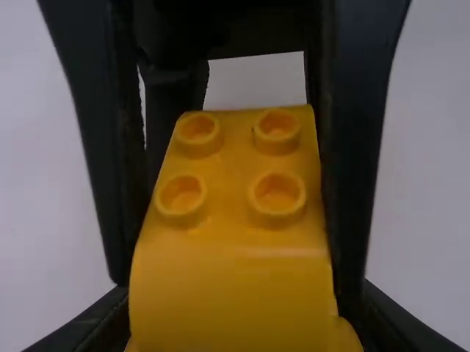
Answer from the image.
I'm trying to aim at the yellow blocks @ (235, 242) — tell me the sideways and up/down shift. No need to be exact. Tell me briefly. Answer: 0 cm left and 4 cm up, then it's aligned.
